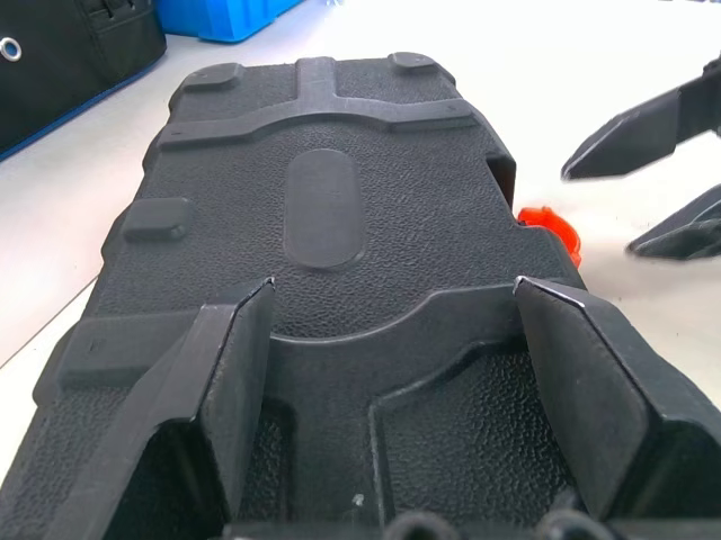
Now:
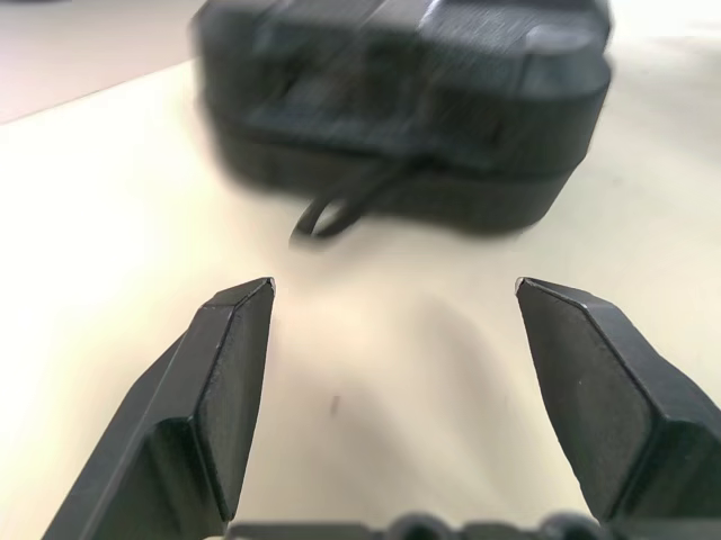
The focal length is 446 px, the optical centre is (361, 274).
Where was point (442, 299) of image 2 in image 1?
out of view
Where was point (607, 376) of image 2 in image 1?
on the gripper
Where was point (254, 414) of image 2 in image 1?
on the gripper
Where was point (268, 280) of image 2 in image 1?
moved
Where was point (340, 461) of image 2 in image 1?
out of view
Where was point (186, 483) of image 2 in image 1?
on the gripper
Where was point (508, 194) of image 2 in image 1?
out of view
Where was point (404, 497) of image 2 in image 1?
out of view
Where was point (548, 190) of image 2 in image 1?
out of view
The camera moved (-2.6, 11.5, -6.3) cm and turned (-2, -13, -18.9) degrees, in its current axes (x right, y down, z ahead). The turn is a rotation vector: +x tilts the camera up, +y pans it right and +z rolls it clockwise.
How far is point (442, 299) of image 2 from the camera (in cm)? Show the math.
Match in image 1: out of view, so can't triangulate
Estimated depth ≈ 13.9 cm
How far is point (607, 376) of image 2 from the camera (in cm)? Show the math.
Match in image 1: it moves with the camera, so can't triangulate
Estimated depth ≈ 6.8 cm
